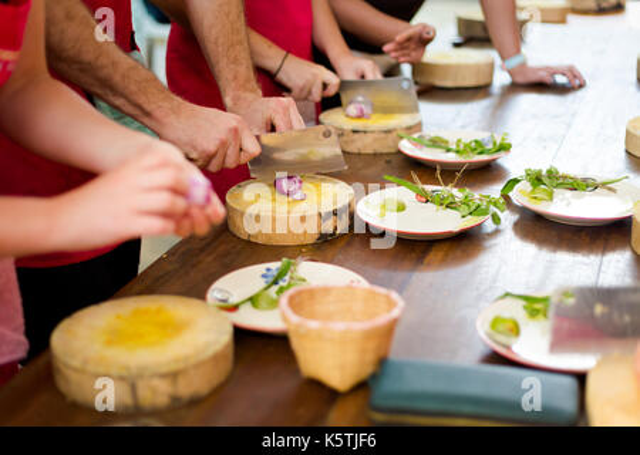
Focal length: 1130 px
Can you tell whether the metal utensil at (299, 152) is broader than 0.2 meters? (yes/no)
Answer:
no
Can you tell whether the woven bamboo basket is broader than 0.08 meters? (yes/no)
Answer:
yes
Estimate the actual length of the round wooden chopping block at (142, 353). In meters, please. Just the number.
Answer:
0.23
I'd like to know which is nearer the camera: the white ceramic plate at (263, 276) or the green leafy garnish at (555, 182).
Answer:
white ceramic plate
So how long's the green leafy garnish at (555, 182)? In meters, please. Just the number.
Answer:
0.23
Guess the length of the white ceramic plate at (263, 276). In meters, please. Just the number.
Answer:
0.23
